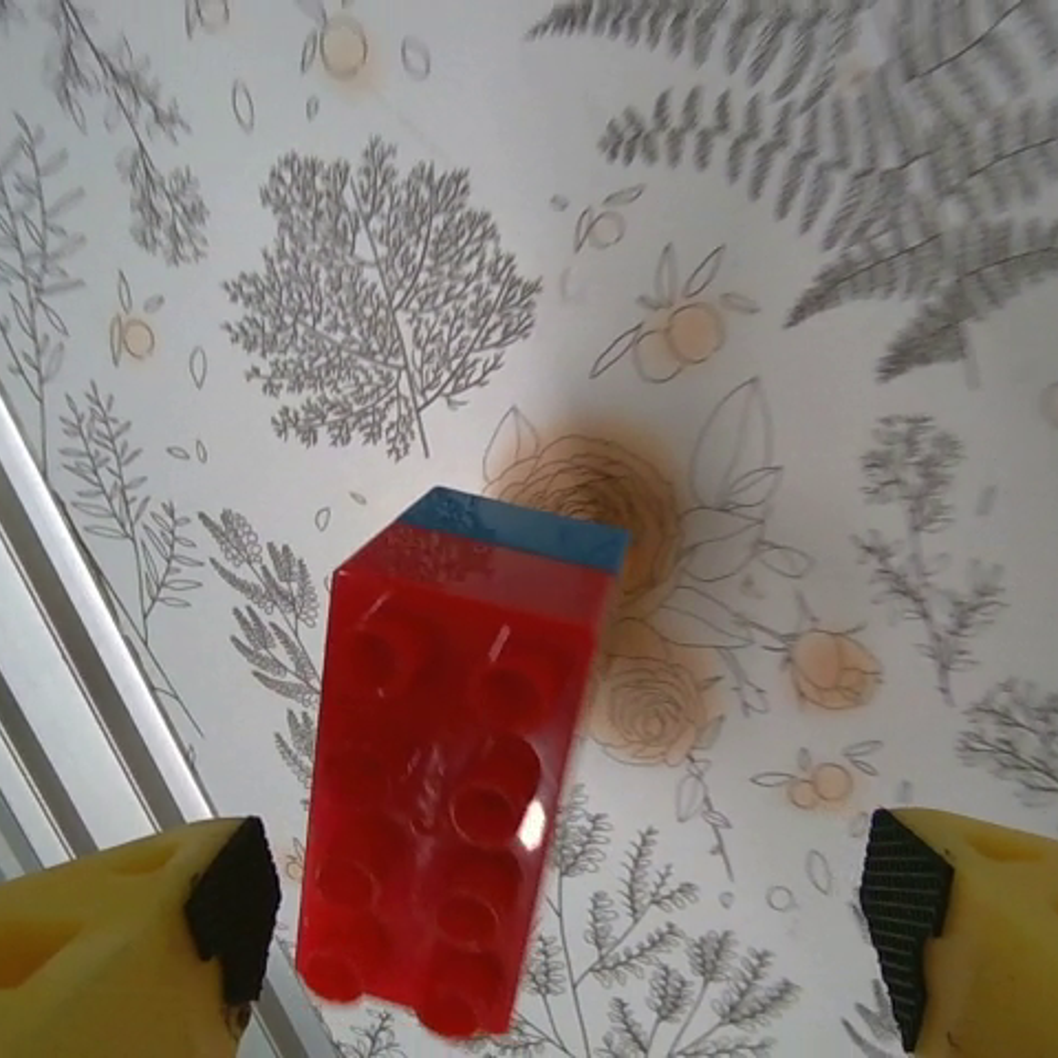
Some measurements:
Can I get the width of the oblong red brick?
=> 3.1 cm
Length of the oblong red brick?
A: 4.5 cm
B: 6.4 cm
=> B: 6.4 cm
